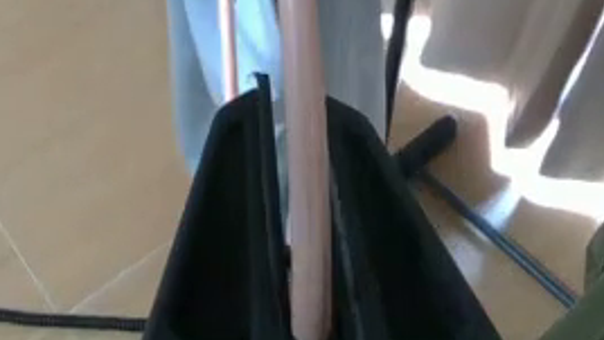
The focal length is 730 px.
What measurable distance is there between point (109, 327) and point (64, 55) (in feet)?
1.815

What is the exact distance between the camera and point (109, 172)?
1245mm

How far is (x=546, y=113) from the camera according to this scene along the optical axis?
1.185 metres

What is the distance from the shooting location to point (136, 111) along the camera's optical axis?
1.303 metres

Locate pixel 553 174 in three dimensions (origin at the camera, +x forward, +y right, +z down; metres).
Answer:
(1.188, 0.385, 0.006)

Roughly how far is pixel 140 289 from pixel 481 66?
0.651m

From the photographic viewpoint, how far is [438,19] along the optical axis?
122.1 cm

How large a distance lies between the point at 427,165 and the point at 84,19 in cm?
71.5

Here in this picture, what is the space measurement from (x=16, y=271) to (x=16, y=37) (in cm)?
49.5

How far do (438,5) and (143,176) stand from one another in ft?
1.839

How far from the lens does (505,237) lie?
3.733ft

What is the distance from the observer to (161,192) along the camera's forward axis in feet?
4.015

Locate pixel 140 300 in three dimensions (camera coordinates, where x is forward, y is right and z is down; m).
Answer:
(1.136, -0.253, 0.203)

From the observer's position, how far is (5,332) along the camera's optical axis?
1.110m

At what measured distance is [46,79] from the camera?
1345mm

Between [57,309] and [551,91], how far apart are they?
32.48 inches

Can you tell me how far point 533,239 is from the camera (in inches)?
44.90

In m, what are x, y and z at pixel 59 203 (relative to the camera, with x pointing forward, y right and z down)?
(1.220, -0.411, 0.058)
